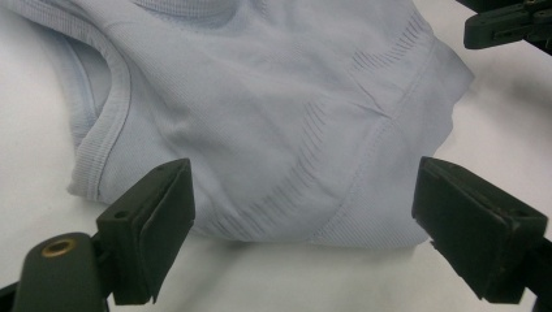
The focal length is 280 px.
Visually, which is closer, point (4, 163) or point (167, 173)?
point (167, 173)

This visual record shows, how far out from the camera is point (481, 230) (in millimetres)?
69

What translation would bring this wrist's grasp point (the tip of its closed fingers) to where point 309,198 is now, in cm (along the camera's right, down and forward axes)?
(0.7, 1.4, 3.0)

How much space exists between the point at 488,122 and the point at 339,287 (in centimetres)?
22.1

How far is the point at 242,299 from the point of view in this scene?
0.135 metres

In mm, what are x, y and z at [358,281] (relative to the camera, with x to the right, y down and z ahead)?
(45, 68, 153)

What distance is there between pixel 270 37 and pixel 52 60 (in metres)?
0.144

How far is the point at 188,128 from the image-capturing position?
137 mm

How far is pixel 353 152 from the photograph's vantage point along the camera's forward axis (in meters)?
0.166

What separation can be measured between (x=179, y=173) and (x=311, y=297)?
10.0cm

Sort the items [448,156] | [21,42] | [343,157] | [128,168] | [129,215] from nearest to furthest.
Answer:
[129,215]
[128,168]
[343,157]
[21,42]
[448,156]

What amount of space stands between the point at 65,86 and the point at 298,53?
152 mm

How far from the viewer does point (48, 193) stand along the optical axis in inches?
5.45

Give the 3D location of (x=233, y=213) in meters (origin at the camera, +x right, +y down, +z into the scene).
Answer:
(-0.020, 0.028, 0.136)

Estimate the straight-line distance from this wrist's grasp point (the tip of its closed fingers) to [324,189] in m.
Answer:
0.039

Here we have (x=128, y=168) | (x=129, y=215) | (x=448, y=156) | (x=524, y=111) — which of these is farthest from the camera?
(x=524, y=111)

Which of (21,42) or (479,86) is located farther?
(479,86)

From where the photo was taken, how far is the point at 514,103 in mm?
286

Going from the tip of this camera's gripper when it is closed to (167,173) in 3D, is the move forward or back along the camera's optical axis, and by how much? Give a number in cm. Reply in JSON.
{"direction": "back", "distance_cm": 3.1}

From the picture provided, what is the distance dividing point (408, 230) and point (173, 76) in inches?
6.26

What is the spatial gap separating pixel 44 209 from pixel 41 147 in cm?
3.7

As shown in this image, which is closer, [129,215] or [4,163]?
[129,215]

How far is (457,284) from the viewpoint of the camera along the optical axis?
0.167 m

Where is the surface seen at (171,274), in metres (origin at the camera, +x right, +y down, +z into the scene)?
(-0.050, 0.056, 0.133)

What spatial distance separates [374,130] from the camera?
0.180m

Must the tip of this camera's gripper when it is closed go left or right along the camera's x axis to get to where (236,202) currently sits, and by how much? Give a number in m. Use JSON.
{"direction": "left", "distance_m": 0.029}

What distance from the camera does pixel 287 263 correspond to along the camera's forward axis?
149mm
